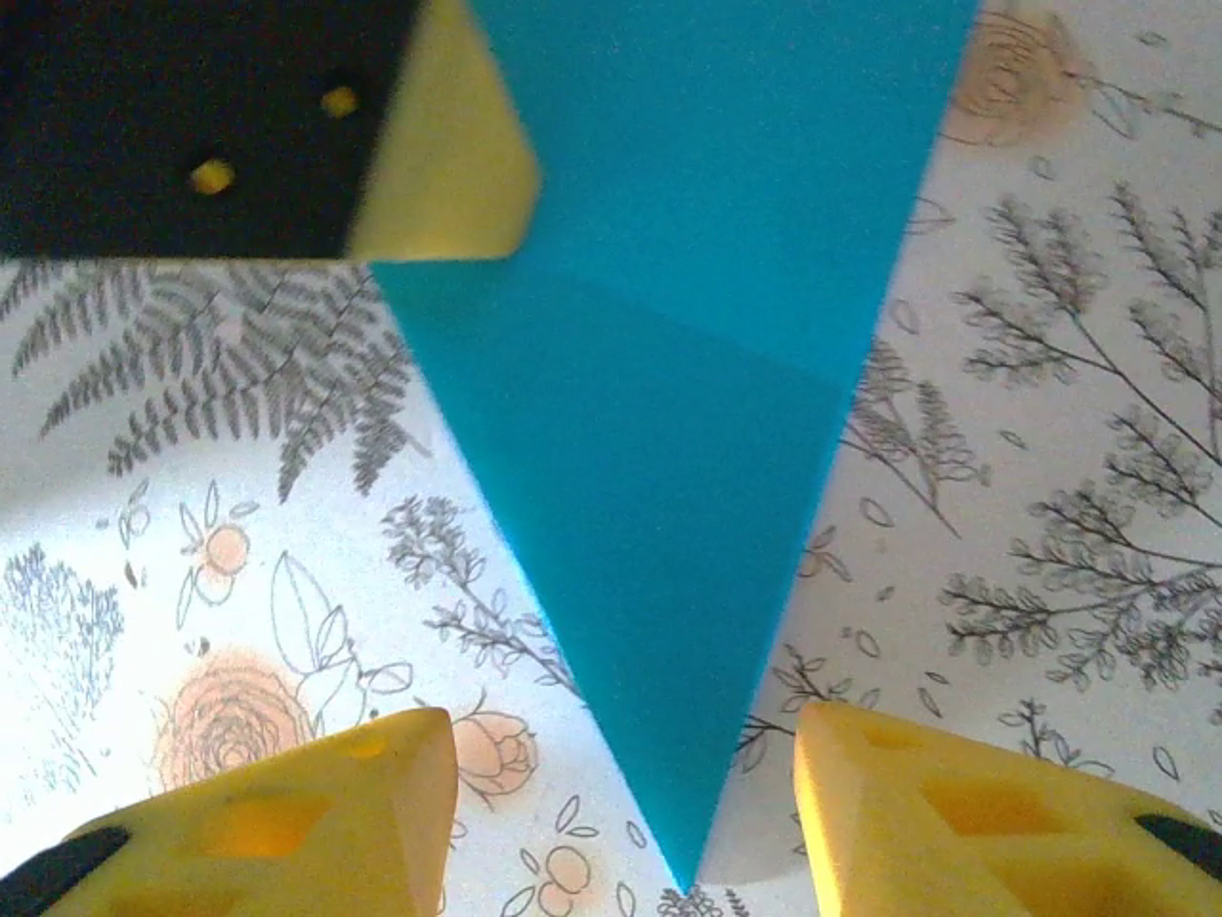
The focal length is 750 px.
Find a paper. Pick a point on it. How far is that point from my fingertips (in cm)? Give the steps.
Where the fingertips would meet: at (626, 742), depth: about 9.3 cm
Paper: at (669, 383), depth: about 13.2 cm
Ahead = object depth - fingertip depth = 13.2 - 9.3 = 3.9 cm
Right of the fingertips: about 0.8 cm
Down from the fingertips: about -4.9 cm
Distance = sqrt(ahead^2 + right^2 + down^2) = sqrt(3.9^2 + 0.8^2 + (-4.9)^2) = 6.3 cm
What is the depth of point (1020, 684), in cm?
12.8
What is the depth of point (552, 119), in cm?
13.3
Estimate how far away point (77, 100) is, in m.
0.07
